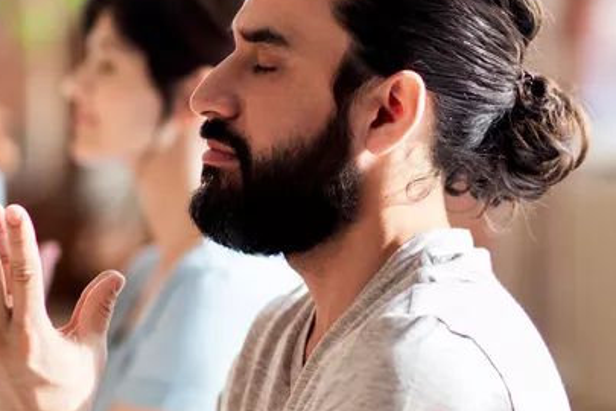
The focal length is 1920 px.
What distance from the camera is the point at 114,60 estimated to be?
2211mm

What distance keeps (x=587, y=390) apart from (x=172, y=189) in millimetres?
4259

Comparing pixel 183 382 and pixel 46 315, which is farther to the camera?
pixel 183 382

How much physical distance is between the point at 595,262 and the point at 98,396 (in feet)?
13.7

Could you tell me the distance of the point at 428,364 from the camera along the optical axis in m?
1.32

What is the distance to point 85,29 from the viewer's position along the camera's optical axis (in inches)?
91.1

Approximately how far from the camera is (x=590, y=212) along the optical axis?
242 inches

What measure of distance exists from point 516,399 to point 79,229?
26.4ft

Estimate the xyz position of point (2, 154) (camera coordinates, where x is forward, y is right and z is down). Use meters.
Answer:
(3.03, -0.48, -0.08)

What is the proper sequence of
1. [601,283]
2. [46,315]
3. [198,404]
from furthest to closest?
1. [601,283]
2. [198,404]
3. [46,315]

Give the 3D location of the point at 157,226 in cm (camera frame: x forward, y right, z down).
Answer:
(215, -17, 2)

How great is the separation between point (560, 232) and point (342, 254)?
497 centimetres

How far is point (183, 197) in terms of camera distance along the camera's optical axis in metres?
2.14

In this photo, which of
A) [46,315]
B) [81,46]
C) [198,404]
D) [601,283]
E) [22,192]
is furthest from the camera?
[22,192]

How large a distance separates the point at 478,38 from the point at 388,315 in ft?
0.80

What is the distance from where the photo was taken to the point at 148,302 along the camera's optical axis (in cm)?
212

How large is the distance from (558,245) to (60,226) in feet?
12.0

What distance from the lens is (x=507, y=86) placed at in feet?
4.96

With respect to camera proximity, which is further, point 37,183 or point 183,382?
point 37,183

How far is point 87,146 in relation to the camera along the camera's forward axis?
2.25 meters

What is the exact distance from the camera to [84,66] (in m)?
2.27

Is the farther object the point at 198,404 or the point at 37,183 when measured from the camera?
the point at 37,183

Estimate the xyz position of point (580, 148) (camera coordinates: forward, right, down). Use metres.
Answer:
(1.59, 0.23, -0.05)
